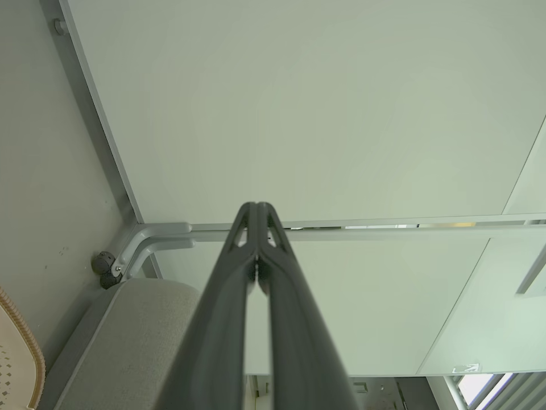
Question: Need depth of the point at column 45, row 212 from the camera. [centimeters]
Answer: 60.7 cm

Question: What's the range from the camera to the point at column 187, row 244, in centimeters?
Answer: 98.6 cm

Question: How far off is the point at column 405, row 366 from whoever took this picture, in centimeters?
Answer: 149.8 cm

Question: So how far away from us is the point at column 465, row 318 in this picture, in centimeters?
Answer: 124.5 cm

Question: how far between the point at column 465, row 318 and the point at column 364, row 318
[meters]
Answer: 0.441 m

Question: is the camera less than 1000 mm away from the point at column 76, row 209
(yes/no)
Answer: Yes

